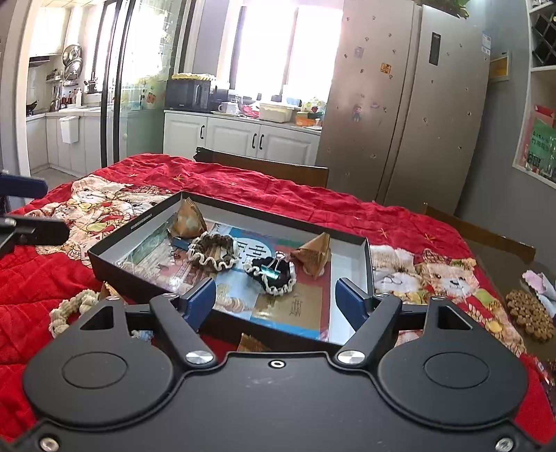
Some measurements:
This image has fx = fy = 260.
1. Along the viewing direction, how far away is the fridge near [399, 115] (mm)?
1207mm
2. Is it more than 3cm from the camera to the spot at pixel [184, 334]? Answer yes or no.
Yes
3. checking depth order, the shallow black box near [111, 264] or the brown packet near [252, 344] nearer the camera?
The brown packet
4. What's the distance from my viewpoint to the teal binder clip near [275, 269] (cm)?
31.8cm
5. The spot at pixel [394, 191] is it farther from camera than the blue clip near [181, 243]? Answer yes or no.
Yes
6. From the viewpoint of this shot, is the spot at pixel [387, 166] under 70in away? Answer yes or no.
Yes
